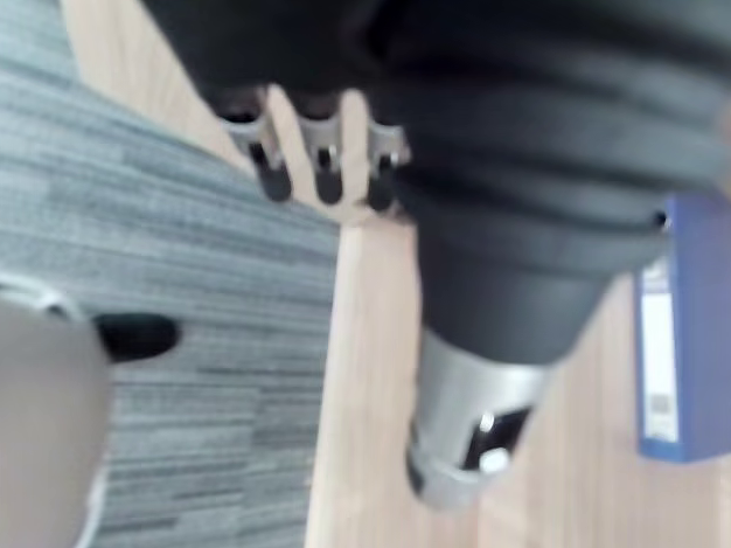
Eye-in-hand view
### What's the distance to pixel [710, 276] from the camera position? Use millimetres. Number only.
366

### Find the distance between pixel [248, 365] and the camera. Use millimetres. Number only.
579

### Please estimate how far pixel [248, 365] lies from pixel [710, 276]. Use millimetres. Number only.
616

